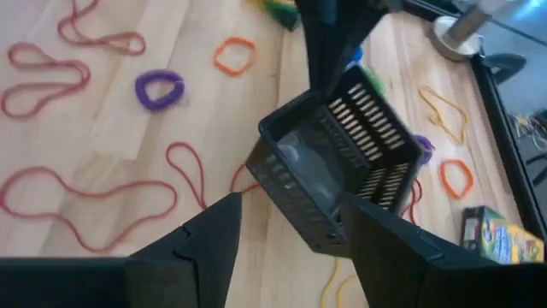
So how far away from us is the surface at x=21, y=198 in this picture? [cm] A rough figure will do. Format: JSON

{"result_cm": 23}

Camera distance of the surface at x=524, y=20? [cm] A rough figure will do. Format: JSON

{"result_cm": 288}

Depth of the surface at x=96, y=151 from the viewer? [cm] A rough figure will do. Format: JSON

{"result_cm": 26}

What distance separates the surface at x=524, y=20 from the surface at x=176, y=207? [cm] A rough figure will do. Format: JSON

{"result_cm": 406}

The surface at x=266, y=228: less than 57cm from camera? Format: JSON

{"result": true}

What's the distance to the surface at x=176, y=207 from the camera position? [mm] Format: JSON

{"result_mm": 264}

